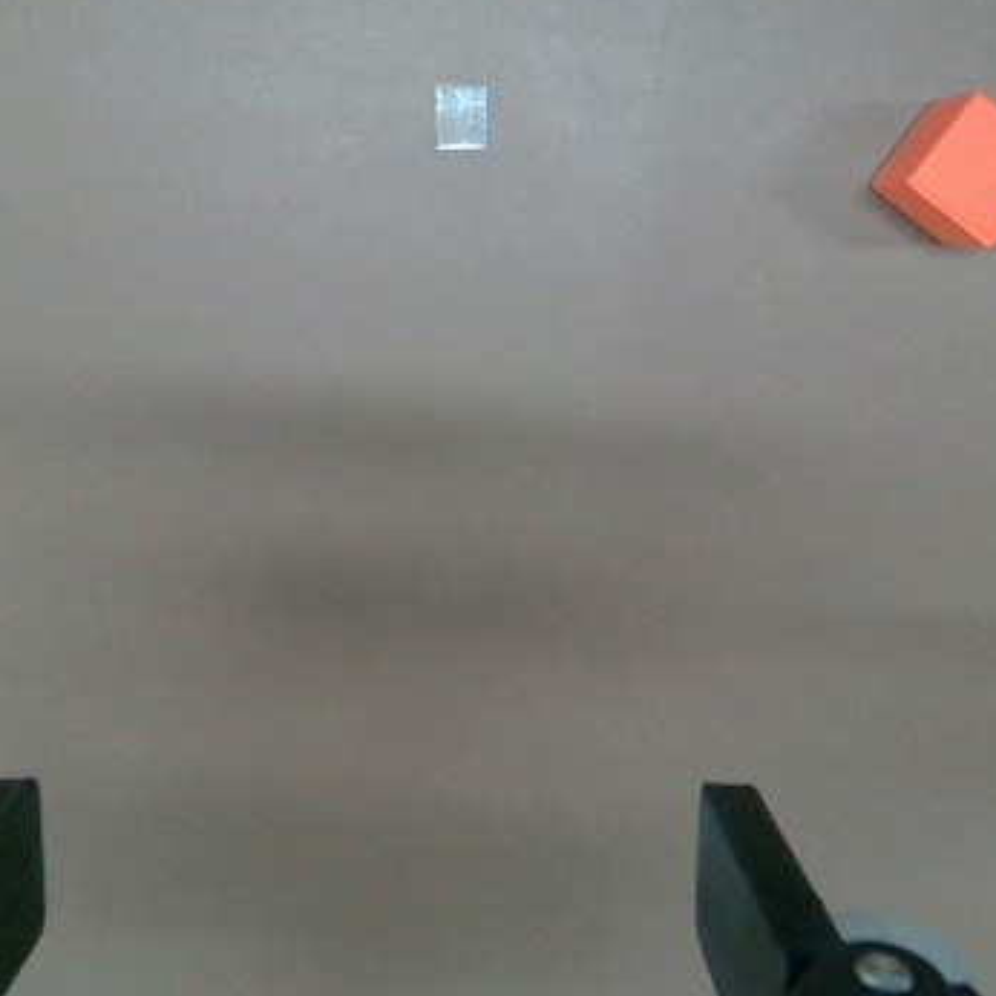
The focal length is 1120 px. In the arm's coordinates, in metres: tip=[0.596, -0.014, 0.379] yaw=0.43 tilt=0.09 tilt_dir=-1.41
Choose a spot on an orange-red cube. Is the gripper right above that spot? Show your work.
Orange-red cube: at (968, 165)
Going straight down, the gripper lands at: (442, 373)
Offset right in the image ≈ 0.232 m
Offset up in the image ≈ 0.095 m
Image right, in the arm's axes = (cos(yaw), sin(yaw)) = (cos(0.43), sin(0.43)) = (0.909, 0.417)
Image up, in the arm's axes = (-sin(yaw), cos(yaw)) = (-0.417, 0.909)
Move = offset right × image right + offset up × image up = 0.232 × (0.909, 0.417) + 0.095 × (-0.417, 0.909) = (0.171, 0.183) m
Target = tip + move = (0.596, -0.014) + (0.171, 0.183) = (0.767, 0.169) m
Length of the move = √(0.171² + 0.183²) = 0.250 m
Lined up (within 0.02 m)? 0.250 ≥ 0.02, so no
